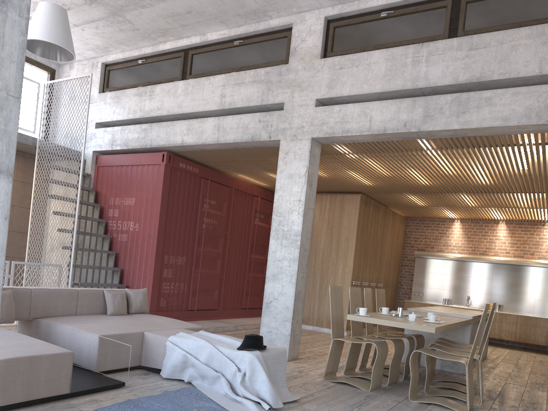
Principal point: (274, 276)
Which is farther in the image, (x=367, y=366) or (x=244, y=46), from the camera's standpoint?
(x=244, y=46)

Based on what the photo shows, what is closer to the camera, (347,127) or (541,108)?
(541,108)

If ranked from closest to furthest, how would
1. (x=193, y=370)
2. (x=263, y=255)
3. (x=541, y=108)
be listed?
(x=193, y=370)
(x=541, y=108)
(x=263, y=255)

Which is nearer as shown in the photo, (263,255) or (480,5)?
(480,5)

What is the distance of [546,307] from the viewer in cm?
1162

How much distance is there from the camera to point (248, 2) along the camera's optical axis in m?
6.81

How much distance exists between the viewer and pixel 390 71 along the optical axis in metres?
6.20

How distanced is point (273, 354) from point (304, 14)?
16.8 ft

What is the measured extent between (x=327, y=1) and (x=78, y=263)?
6486mm

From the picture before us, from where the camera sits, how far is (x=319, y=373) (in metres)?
6.25

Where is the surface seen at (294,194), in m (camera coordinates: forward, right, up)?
(6.87, 0.29, 1.20)

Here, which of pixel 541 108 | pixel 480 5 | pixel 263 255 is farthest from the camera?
pixel 263 255

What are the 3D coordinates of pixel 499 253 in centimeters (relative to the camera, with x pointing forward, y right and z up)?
(1260, 606, 60)

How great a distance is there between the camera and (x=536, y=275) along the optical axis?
11762mm

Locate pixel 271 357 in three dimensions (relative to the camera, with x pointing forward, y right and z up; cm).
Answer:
(483, -2, -83)

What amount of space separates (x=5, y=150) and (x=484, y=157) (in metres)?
6.56

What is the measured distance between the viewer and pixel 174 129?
8157 mm

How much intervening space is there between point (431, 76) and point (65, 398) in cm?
554

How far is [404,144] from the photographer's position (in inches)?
261

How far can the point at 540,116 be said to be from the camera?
5279 mm

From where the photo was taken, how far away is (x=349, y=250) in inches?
416

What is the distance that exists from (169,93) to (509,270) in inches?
366

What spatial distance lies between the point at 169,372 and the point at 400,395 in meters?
2.67
